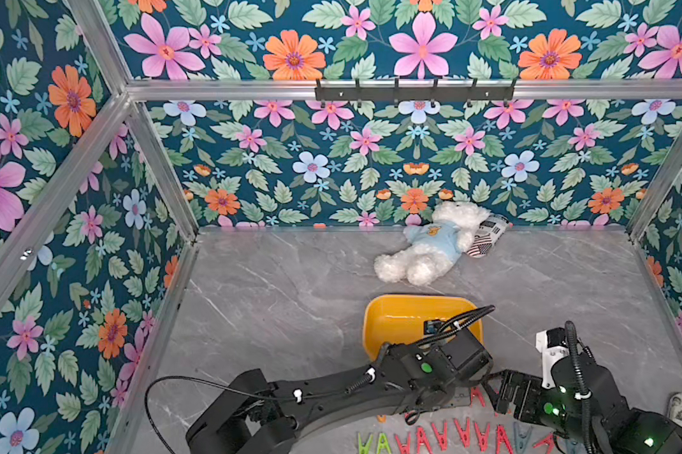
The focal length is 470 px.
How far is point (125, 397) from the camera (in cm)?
98.9
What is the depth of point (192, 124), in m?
1.024
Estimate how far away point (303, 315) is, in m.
1.053
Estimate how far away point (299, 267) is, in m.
1.154
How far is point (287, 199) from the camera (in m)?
1.191
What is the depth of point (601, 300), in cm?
109.2
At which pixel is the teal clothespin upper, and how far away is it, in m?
(521, 440), 0.869 m
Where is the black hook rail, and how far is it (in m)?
(356, 92), 0.937 m
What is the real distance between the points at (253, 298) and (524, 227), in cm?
72.7
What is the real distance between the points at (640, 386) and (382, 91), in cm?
79.2
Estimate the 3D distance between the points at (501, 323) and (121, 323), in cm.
81.7
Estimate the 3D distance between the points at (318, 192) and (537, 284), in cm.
58.6
